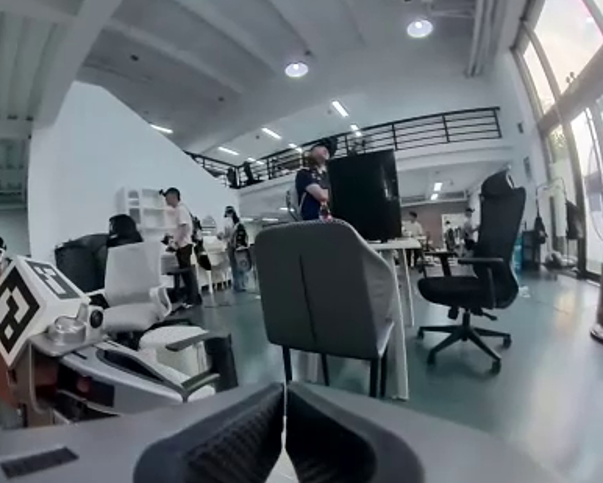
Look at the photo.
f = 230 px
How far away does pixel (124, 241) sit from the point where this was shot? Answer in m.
1.56 m
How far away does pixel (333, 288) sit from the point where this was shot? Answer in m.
0.63 m
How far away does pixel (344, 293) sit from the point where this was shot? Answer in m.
0.62 m
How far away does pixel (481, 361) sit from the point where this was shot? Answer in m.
1.11 m
